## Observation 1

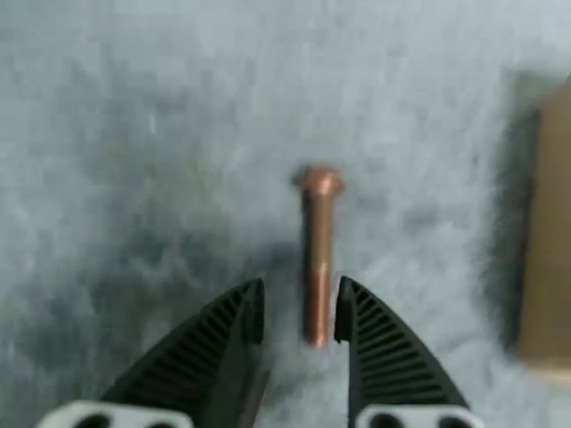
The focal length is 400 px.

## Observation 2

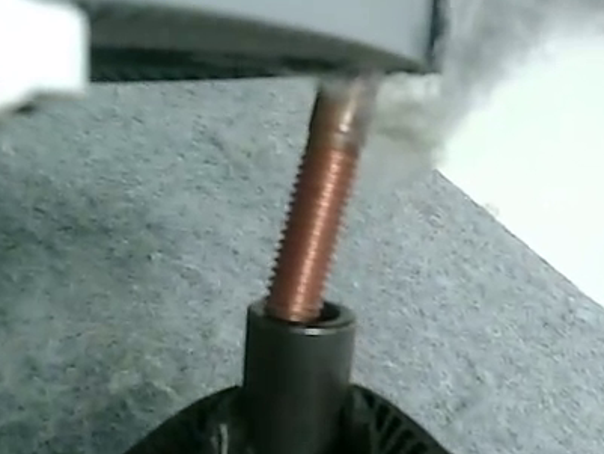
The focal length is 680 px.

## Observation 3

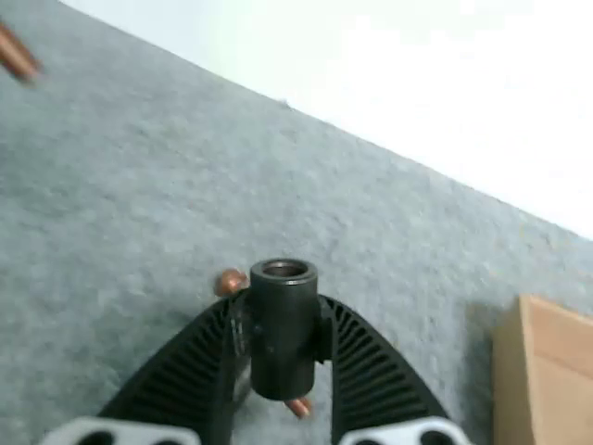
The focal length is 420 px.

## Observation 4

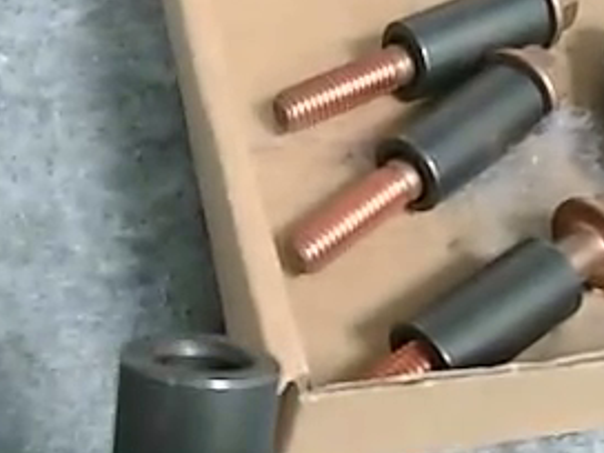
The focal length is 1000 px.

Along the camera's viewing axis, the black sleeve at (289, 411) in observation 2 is 11.2cm out.
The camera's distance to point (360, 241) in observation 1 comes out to 17.0cm.
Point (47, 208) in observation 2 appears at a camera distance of 29.4cm.
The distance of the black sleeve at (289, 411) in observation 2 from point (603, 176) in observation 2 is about 37.9cm.
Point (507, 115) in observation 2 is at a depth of 46.1cm.
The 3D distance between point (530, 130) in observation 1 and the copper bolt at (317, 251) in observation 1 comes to 14.4cm.
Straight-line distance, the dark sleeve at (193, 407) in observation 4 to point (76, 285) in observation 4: 9.0cm.
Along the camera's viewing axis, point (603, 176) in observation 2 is 43.1cm out.
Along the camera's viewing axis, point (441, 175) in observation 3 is 44.3cm out.
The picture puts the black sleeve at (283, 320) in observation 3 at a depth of 11.2cm.
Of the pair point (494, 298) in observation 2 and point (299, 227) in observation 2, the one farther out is point (494, 298) in observation 2.
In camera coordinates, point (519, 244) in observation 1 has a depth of 18.3cm.
